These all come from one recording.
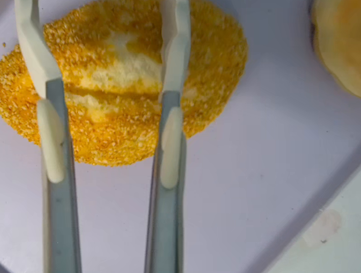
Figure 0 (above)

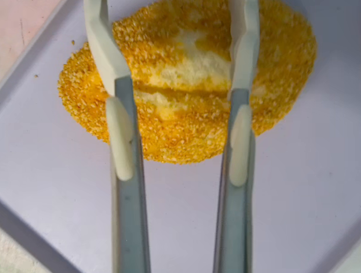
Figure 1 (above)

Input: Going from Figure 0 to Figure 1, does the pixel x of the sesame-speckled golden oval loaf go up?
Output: yes
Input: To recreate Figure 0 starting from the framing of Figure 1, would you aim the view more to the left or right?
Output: right
